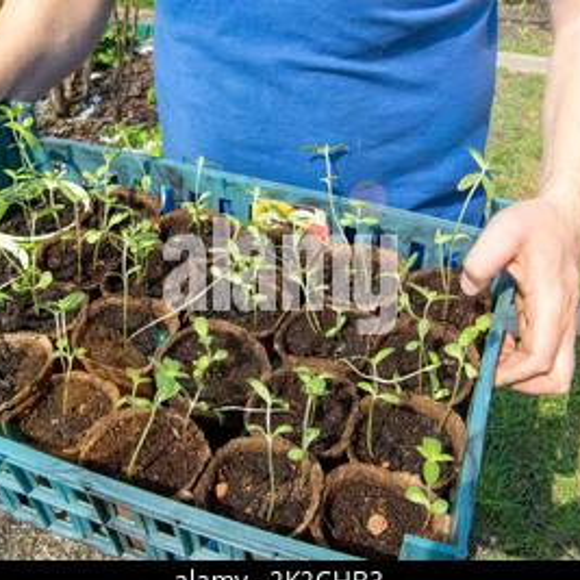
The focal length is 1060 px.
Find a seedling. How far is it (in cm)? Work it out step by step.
Location: (457, 235)
Edges: (444, 287), (485, 159)
Span in pixels = √((485 − 444)² + (287 − 159)²) = 134 px
Actual span ≈ 9.0 cm
Depth = focal length × actual span ÷ span in pixels = 1060 × 9.0 ÷ 134 = 71.2 cm
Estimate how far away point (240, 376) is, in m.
0.721
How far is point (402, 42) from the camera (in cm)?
72.2
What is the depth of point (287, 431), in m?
0.658
